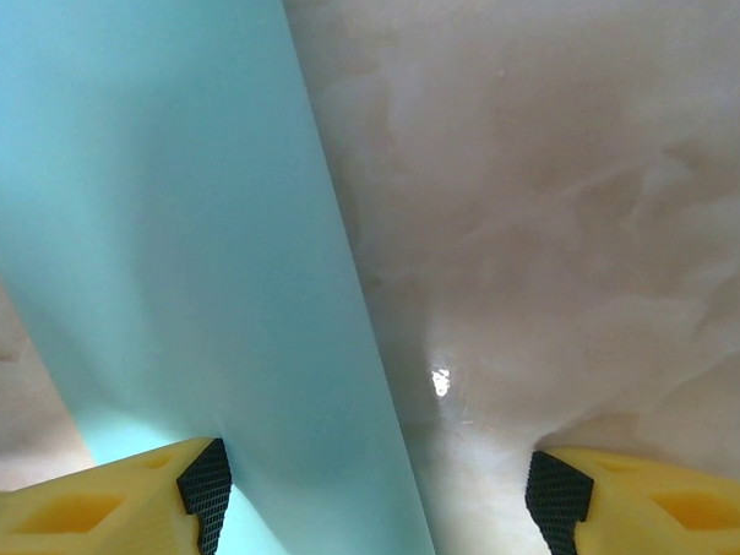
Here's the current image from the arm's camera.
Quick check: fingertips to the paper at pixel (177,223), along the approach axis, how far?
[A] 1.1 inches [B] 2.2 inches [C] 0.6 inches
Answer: [C]
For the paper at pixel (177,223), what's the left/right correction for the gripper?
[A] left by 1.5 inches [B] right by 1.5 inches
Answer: [A]
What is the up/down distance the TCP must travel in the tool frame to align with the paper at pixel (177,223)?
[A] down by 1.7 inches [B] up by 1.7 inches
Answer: [B]
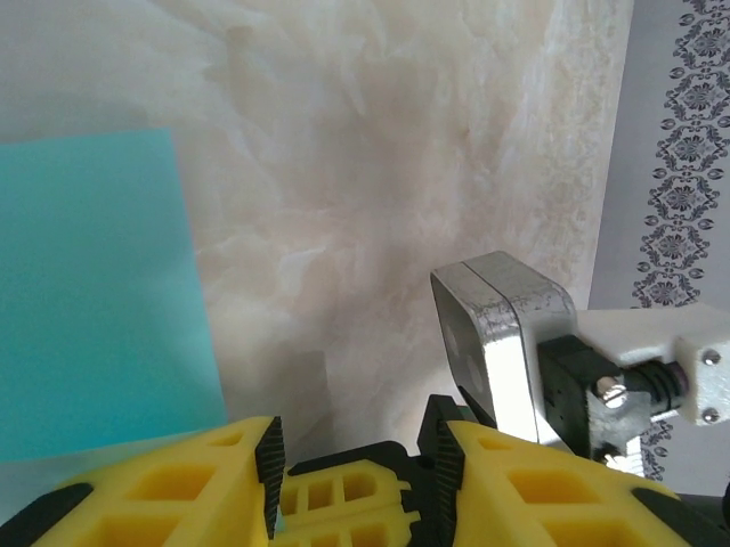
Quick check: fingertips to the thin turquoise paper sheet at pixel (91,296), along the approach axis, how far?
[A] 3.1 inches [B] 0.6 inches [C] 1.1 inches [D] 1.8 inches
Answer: [B]
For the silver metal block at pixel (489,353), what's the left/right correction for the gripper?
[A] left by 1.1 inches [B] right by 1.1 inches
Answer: [B]
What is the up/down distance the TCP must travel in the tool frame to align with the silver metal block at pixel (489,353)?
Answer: Up by 0.6 inches
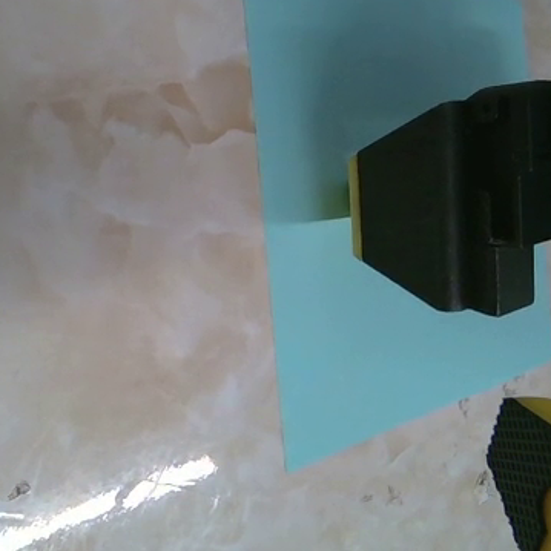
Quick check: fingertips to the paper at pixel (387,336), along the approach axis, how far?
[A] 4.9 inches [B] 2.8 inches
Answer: [A]
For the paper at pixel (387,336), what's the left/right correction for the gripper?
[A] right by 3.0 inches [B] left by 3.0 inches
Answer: [A]
